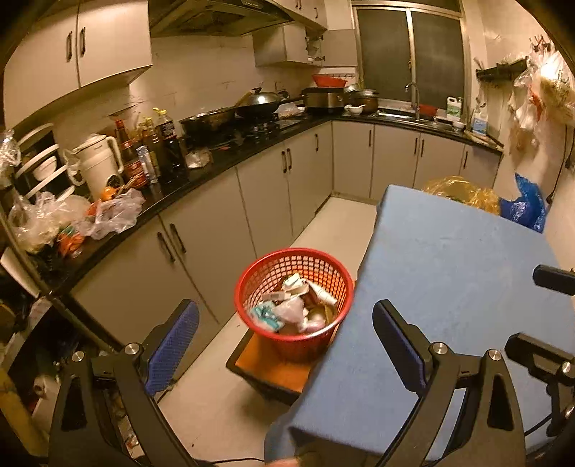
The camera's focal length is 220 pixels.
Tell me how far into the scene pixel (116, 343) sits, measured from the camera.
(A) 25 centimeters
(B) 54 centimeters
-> (B)
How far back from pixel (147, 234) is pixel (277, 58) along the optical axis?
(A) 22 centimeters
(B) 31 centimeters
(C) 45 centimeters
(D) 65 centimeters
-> (D)
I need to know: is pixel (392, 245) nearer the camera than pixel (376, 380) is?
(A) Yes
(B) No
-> (B)
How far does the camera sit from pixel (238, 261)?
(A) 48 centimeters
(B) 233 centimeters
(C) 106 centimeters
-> (C)
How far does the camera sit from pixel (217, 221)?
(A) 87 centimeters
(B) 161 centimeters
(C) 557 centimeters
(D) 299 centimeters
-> (A)
